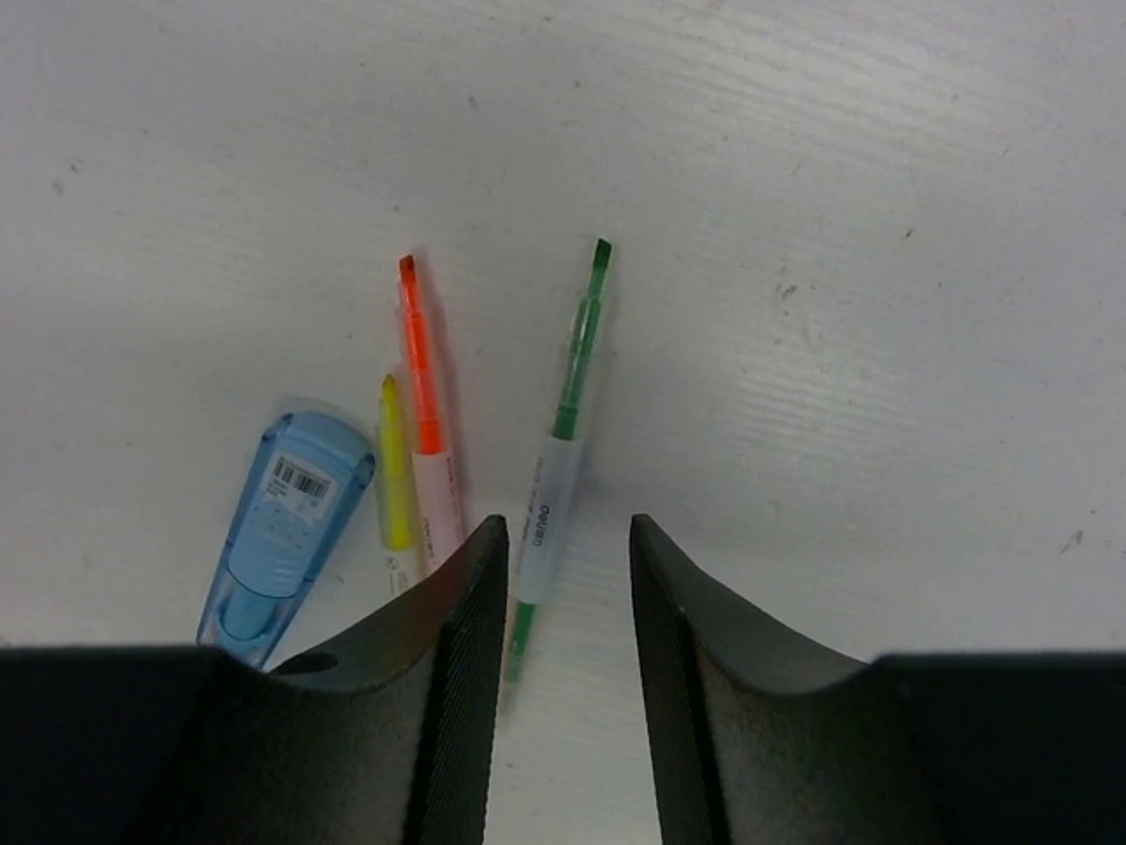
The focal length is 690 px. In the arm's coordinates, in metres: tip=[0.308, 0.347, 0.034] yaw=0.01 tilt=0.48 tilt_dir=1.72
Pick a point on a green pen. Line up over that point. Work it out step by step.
Green pen: pixel (567, 414)
Going straight down, the gripper lands at: (578, 469)
Error right in the picture ≈ -0.003 m
Error up in the picture ≈ 0.016 m
Picture right, in the arm's axes = (cos(yaw), sin(yaw)) = (cos(0.01), sin(0.01)) = (1.000, 0.010)
Picture up, in the arm's axes = (-sin(yaw), cos(yaw)) = (-0.010, 1.000)
Move = error right × picture right + error up × picture up = -0.003 × (1.000, 0.010) + 0.016 × (-0.010, 1.000) = (-0.003, 0.016) m
New position = tip + move = (0.308, 0.347) + (-0.003, 0.016) = (0.305, 0.363) m
Distance to move = √((-0.003)² + 0.016²) = 0.016 m
Lined up to begin with (within 0.02 m)? 0.016 < 0.02, so yes
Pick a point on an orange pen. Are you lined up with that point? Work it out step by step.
Orange pen: pixel (424, 377)
Going straight down, the gripper lands at: (578, 469)
Error right in the picture ≈ -0.035 m
Error up in the picture ≈ 0.024 m
Picture right, in the arm's axes = (cos(yaw), sin(yaw)) = (cos(0.01), sin(0.01)) = (1.000, 0.010)
Picture up, in the arm's axes = (-sin(yaw), cos(yaw)) = (-0.010, 1.000)
Move = error right × picture right + error up × picture up = -0.035 × (1.000, 0.010) + 0.024 × (-0.010, 1.000) = (-0.035, 0.024) m
New position = tip + move = (0.308, 0.347) + (-0.035, 0.024) = (0.273, 0.371) m
Distance to move = √((-0.035)² + 0.024²) = 0.042 m
Lined up (within 0.02 m)? 0.042 ≥ 0.02, so no
